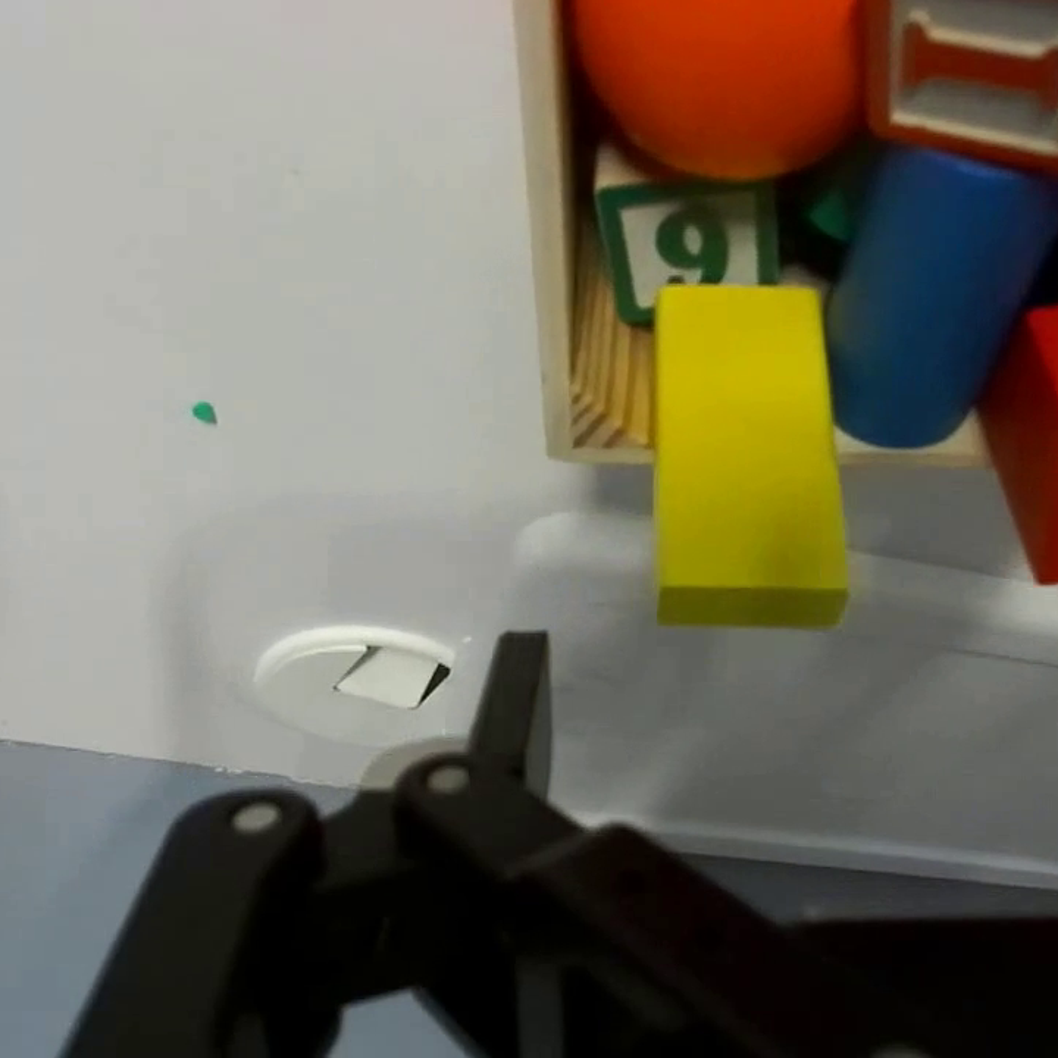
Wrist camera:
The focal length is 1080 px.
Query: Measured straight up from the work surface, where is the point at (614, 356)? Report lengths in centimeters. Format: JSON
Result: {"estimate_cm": 4.7}
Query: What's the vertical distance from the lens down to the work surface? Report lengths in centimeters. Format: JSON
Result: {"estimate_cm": 19.1}
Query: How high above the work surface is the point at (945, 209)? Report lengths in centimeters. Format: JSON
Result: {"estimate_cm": 6.5}
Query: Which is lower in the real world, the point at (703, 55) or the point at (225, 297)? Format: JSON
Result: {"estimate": "point at (225, 297)"}
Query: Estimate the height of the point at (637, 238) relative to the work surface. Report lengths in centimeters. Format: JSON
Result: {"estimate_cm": 3.9}
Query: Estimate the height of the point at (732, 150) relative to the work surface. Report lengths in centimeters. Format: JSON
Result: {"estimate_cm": 5.6}
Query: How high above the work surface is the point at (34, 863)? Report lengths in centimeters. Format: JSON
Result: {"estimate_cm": 4.4}
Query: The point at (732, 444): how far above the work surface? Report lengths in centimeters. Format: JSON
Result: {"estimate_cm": 7.2}
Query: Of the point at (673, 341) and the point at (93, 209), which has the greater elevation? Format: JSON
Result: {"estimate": "point at (673, 341)"}
